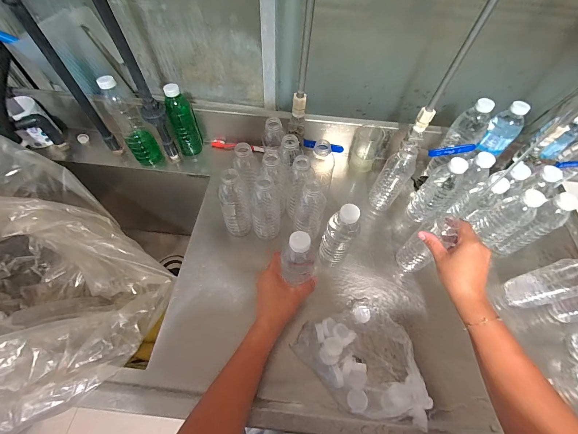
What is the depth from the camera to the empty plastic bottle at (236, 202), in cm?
53.9
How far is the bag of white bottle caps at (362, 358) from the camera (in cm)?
46.5
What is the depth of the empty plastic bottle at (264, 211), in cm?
54.1
